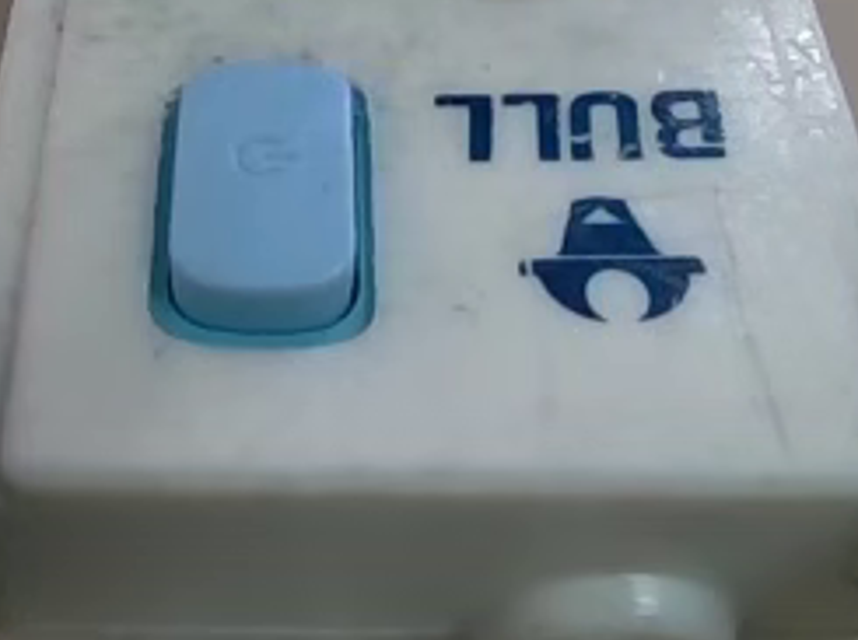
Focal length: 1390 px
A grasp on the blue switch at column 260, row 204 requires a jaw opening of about 1.2 cm.
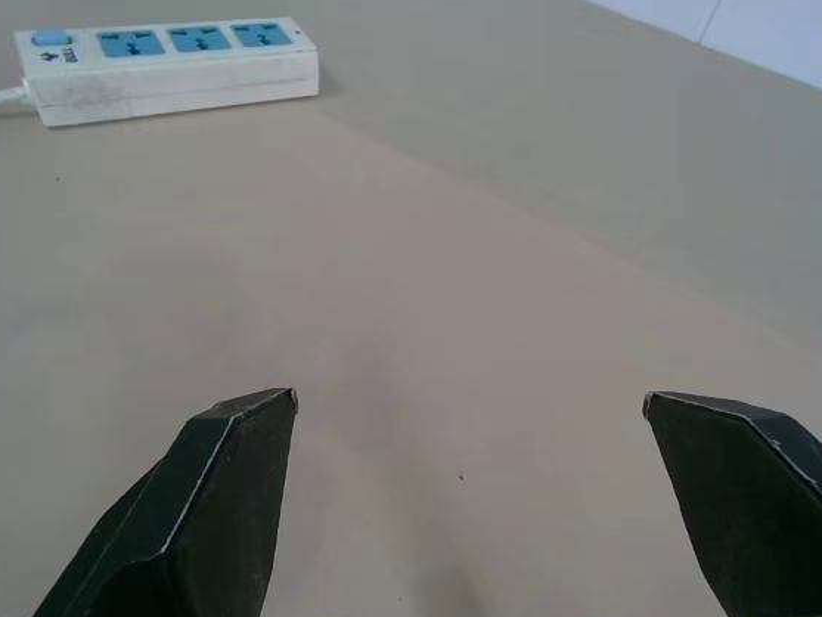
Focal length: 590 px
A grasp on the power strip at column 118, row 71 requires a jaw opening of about 5.5 cm.
